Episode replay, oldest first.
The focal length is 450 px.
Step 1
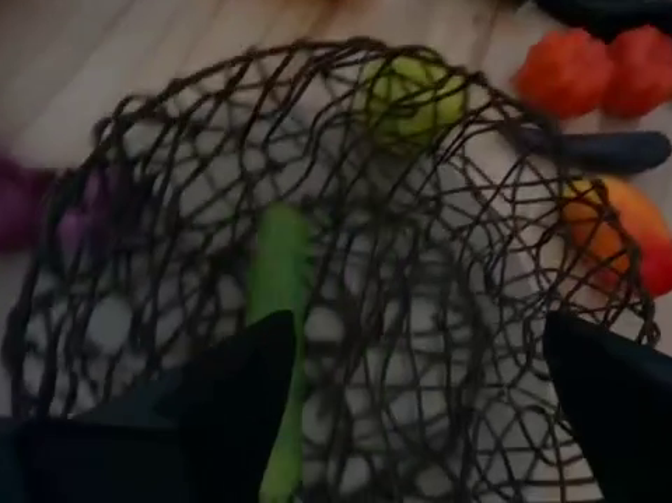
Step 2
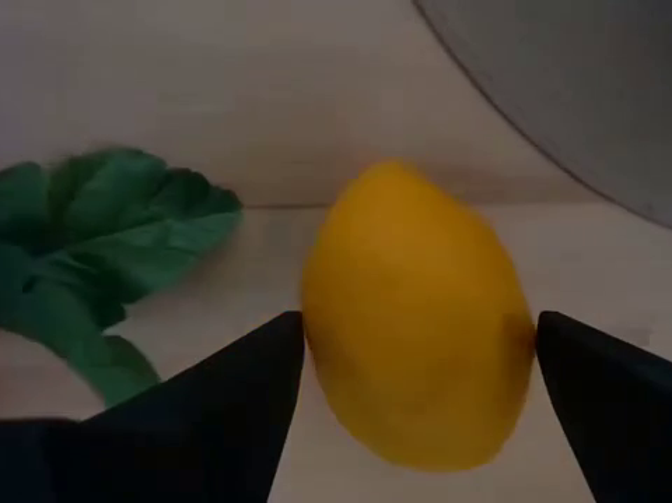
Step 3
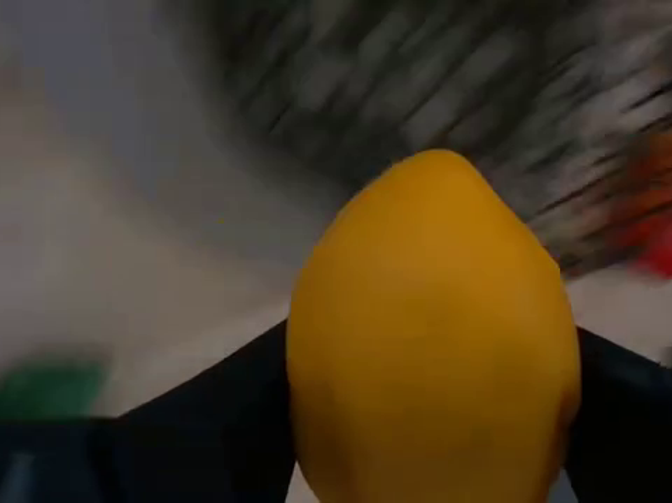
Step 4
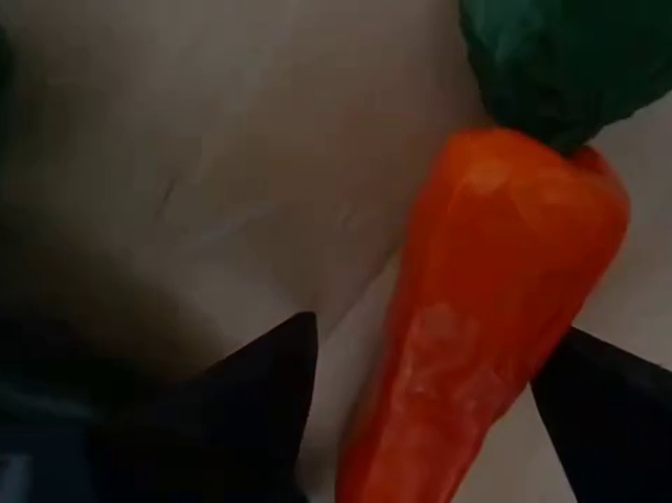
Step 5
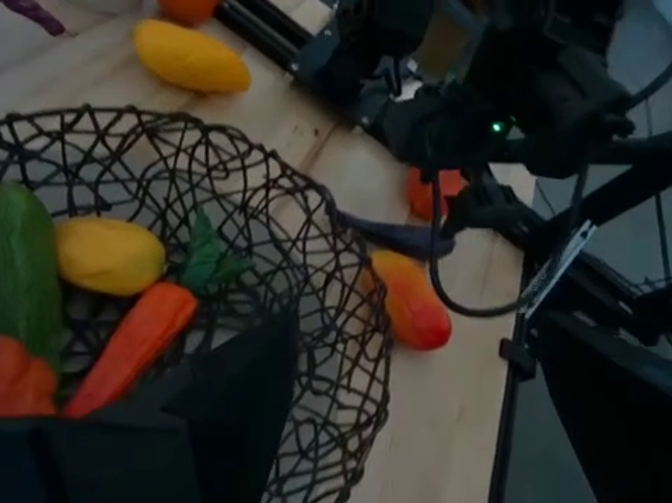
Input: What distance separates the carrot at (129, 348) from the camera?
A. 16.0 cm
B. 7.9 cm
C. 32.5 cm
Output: C
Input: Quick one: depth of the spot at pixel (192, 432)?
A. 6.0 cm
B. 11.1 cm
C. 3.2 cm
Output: A
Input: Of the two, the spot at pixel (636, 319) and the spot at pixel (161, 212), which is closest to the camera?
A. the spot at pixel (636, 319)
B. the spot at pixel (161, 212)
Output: B
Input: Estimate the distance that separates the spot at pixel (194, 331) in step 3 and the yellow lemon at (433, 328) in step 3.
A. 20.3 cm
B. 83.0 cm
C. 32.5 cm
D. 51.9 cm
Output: A
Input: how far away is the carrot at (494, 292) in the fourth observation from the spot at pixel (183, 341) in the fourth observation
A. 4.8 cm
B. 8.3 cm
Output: B
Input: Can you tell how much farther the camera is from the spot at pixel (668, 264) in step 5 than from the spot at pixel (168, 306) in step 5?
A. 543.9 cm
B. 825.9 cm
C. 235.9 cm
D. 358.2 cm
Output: C
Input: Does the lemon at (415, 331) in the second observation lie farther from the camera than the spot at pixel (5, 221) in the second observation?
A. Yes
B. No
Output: B
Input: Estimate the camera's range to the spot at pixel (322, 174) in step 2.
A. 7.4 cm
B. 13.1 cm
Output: B
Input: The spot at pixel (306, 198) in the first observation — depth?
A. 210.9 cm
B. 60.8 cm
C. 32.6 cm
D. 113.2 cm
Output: C
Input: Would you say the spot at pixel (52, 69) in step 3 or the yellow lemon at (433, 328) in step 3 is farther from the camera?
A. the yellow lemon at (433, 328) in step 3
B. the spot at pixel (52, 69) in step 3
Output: B
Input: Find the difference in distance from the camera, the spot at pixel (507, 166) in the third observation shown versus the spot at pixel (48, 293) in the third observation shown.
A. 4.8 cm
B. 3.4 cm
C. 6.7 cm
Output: C
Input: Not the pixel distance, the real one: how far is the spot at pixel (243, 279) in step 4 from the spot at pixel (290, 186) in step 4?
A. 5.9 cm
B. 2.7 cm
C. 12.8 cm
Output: B
